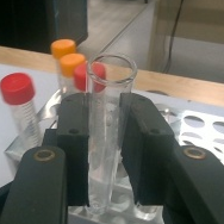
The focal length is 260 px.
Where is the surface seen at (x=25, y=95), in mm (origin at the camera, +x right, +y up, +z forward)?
(-54, 10, 157)

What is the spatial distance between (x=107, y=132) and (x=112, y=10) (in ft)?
10.409

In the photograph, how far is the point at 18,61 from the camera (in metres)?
0.512

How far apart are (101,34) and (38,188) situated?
8.156ft

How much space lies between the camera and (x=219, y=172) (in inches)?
2.70

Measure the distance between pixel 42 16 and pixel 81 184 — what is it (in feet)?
5.134

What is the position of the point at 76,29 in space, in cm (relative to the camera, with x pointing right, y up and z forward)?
(-26.7, 62.0, 193.7)

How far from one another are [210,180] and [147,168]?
2.1 cm

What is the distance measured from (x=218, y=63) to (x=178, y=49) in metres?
0.350

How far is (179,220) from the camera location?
0.244 feet

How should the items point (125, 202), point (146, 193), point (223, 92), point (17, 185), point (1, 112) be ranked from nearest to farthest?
point (17, 185)
point (146, 193)
point (125, 202)
point (1, 112)
point (223, 92)

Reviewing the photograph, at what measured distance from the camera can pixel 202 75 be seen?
1.857 m

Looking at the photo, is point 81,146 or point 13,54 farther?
point 13,54

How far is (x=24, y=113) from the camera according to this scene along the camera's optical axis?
16.7 cm

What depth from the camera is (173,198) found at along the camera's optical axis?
0.077 metres

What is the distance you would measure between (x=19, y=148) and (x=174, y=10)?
1399 millimetres

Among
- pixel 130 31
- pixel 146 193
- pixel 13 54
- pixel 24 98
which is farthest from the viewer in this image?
pixel 130 31

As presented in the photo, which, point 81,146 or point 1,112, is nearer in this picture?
point 81,146

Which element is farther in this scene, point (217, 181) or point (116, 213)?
point (116, 213)

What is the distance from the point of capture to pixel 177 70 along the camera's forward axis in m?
1.898

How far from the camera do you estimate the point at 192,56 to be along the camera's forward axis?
6.879ft

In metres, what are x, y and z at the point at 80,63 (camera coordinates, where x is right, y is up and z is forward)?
(-0.024, 0.036, 0.192)

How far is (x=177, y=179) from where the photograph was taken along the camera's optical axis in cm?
7.2
